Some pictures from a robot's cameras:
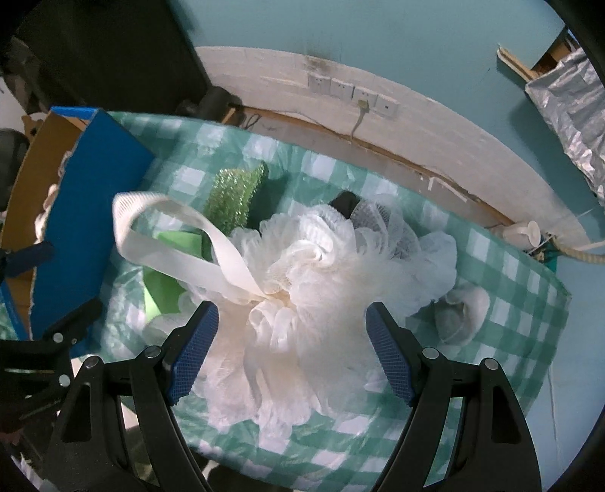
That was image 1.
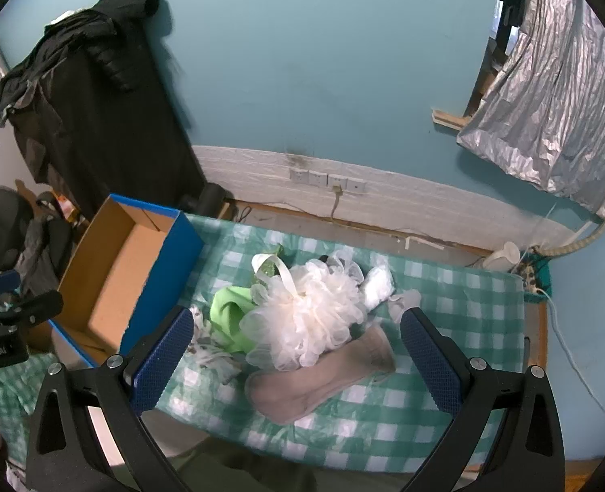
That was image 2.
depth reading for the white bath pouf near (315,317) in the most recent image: 304 mm
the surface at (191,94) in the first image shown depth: 807 mm
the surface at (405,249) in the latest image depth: 1231 mm
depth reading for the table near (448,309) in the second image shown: 407 mm
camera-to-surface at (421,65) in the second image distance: 480 mm
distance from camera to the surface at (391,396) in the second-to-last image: 188 mm
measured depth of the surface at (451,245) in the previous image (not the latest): 171 mm
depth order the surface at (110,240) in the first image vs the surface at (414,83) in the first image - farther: the surface at (414,83) in the first image
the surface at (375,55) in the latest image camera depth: 498 mm
